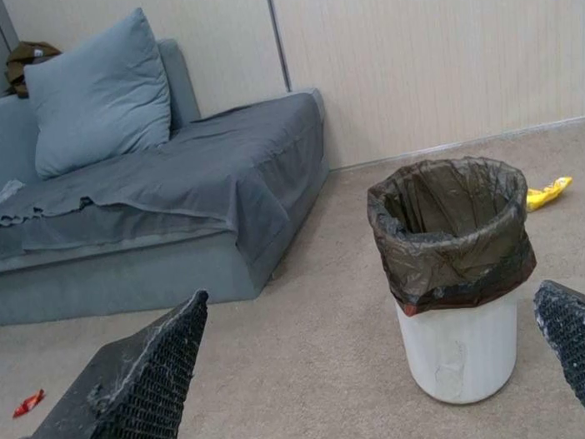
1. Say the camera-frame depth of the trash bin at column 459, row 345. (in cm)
65 cm from the camera.
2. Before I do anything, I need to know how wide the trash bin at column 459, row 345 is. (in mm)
Around 212 mm across.
